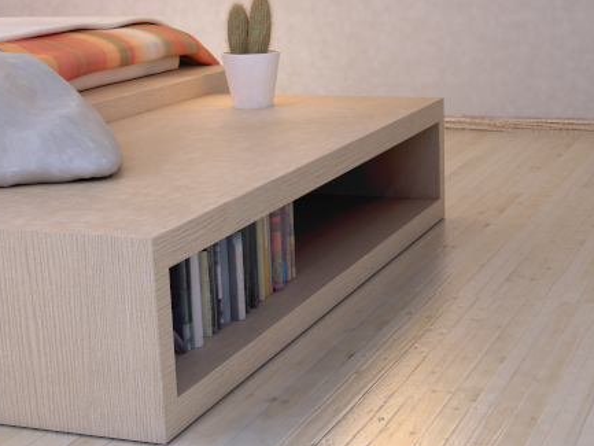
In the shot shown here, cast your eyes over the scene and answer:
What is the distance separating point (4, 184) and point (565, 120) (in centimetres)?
268

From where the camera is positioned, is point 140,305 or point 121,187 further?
point 121,187

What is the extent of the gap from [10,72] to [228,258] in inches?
22.3

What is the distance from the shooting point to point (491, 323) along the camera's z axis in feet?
7.31

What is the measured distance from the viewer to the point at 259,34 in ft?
9.57

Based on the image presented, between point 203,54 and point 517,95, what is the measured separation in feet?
4.65

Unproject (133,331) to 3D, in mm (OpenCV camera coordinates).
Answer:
(-229, 152, 1720)

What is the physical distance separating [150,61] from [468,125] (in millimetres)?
1574

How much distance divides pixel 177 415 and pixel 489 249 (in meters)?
1.18

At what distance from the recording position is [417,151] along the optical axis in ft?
9.94

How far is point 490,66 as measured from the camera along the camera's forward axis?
437 cm

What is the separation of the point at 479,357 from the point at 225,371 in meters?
0.44

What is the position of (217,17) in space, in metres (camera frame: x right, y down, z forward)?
(-0.31, -0.79, 4.73)

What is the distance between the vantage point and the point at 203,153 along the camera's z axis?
7.68ft

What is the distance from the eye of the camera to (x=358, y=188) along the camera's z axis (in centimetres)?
311

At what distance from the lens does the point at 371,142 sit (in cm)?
251

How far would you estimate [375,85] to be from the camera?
4552mm

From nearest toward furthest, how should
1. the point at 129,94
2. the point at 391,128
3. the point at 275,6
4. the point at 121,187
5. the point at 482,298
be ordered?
the point at 121,187
the point at 482,298
the point at 391,128
the point at 129,94
the point at 275,6

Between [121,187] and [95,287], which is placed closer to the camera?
[95,287]

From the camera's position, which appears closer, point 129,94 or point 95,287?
point 95,287

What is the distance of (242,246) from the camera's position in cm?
213

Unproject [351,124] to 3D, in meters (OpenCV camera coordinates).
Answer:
(0.12, -0.21, 2.64)

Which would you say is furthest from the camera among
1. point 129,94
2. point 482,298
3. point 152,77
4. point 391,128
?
point 152,77
